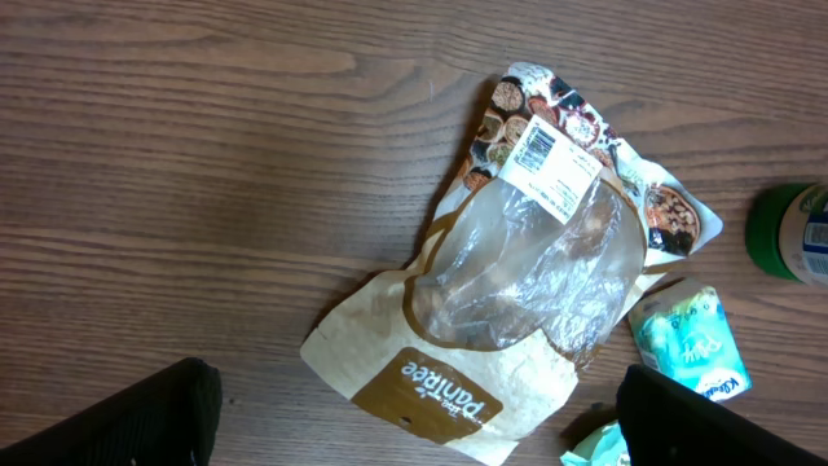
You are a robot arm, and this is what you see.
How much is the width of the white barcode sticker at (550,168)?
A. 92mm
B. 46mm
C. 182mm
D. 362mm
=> B.
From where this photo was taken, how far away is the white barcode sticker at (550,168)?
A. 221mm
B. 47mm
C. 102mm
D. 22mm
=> A.
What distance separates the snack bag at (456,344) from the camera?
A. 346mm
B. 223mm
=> B.
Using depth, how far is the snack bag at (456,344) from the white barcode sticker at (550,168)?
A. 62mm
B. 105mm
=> B.
